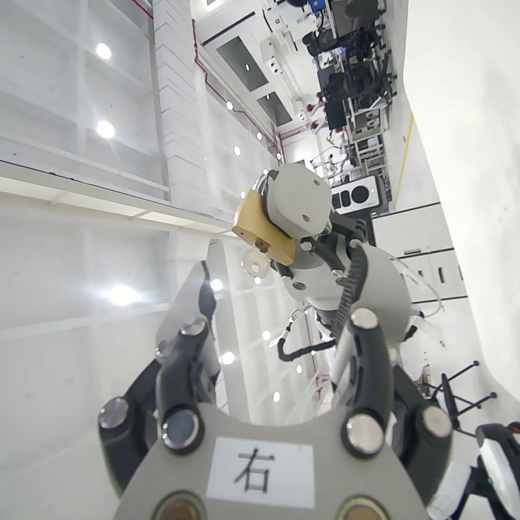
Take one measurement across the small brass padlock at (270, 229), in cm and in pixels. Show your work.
True size ≈ 6.2 cm
Edge pixels: (238, 208), (295, 246)
Apparent size = sqrt((295 - 238)^2 + (246 - 208)^2) = 69 px
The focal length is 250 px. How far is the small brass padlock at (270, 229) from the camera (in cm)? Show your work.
Depth = focal length * true size / apparent size = 250 * 6.2 / 69 = 22.5 cm
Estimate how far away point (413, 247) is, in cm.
201.2
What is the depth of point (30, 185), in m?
2.10
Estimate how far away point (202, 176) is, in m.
4.66
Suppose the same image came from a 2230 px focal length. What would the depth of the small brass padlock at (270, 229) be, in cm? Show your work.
Depth = focal length * true size / apparent size = 2230 * 6.2 / 69 = 200.4 cm
